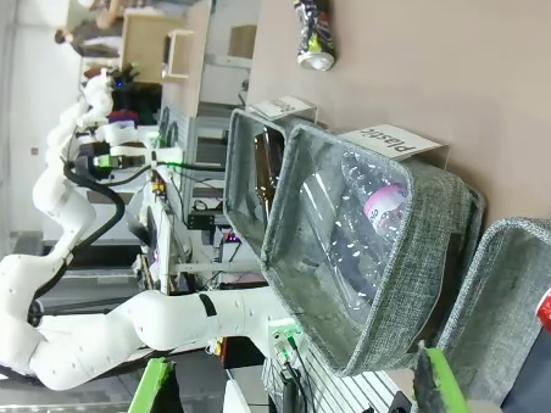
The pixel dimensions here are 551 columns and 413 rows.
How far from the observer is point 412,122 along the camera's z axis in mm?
499

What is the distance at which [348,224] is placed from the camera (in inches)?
22.49

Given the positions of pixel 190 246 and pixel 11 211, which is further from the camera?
pixel 11 211

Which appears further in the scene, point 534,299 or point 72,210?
point 72,210

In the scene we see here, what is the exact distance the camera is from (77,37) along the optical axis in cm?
433.7

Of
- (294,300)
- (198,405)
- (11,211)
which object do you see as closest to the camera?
(294,300)

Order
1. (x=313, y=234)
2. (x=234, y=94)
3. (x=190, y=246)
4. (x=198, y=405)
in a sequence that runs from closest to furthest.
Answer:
(x=313, y=234) < (x=190, y=246) < (x=234, y=94) < (x=198, y=405)

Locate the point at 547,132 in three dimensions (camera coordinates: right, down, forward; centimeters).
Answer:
(23.2, -6.9, 32.8)

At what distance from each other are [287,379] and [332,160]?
634mm

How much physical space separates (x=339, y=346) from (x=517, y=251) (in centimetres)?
23.9

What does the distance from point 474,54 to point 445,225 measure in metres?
0.184

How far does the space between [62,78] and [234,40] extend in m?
3.144

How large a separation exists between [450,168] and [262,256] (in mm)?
314

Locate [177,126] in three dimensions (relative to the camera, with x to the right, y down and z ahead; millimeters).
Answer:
(-559, -465, 2474)

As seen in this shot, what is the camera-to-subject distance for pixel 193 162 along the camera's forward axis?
2336 millimetres

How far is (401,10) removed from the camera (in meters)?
0.511

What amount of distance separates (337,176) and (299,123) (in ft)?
0.281

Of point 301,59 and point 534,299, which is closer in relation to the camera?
point 534,299

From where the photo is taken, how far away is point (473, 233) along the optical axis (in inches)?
15.64

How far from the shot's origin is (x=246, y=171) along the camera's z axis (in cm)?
92.1

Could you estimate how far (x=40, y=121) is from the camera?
4925mm

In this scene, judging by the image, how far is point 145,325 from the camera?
85.0cm

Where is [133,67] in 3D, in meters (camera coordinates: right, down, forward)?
(-0.800, -0.796, 2.349)
